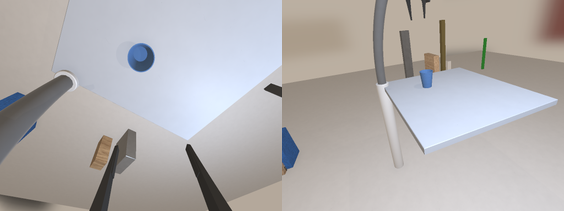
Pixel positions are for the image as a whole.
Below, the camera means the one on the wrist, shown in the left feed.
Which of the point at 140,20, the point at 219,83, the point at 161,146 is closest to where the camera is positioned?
the point at 140,20

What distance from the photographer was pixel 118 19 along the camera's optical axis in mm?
378

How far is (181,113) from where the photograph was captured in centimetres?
59.2

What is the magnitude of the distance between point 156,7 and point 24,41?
1.40 meters

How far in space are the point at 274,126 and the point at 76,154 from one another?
10.751 ft

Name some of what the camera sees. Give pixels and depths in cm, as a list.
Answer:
- cup (141, 57): 44.0 cm

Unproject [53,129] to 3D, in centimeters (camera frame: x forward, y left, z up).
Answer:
(166.2, 129.2, -34.8)

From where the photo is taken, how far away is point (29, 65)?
118.7 cm

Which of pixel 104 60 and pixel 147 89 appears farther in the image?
pixel 147 89

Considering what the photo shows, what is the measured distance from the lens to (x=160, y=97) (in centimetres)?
53.9

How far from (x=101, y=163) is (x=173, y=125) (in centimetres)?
123.8

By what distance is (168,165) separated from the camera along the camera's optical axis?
2.26 m

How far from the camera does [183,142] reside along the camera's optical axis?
74.98 inches

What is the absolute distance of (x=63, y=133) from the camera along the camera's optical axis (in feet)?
5.62

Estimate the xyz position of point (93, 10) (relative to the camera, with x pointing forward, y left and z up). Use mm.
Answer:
(364, 153, 308)

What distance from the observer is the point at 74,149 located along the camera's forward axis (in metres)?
1.91

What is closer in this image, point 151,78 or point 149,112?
point 151,78

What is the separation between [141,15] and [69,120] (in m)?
1.66
